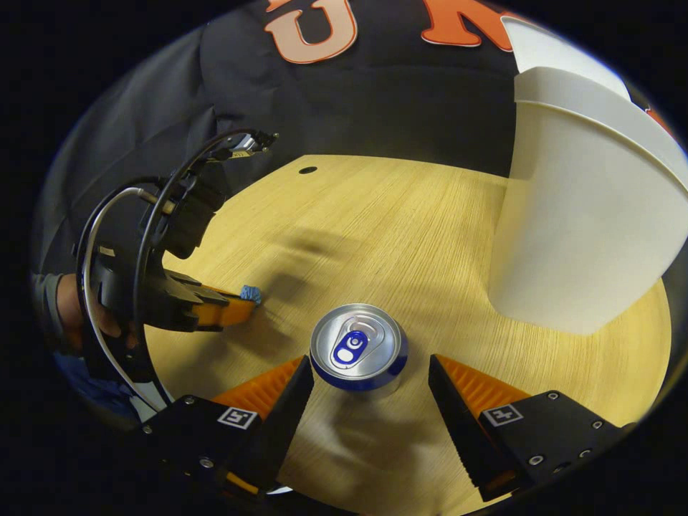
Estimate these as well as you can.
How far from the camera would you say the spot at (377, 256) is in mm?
Measured from the camera, the spot at (377, 256) is 279 mm away.

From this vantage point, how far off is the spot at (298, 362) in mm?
The range from the camera to the spot at (298, 362) is 133 mm.

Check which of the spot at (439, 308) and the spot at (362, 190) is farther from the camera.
Of the spot at (439, 308) and the spot at (362, 190), the one with the larger depth is the spot at (362, 190).

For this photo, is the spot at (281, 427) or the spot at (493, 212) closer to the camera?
Between the spot at (281, 427) and the spot at (493, 212), the one closer to the camera is the spot at (281, 427).

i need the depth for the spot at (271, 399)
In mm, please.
The spot at (271, 399) sits 88 mm from the camera.

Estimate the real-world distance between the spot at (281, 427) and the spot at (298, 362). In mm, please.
The actual distance between the spot at (281, 427) and the spot at (298, 362) is close to 61 mm.

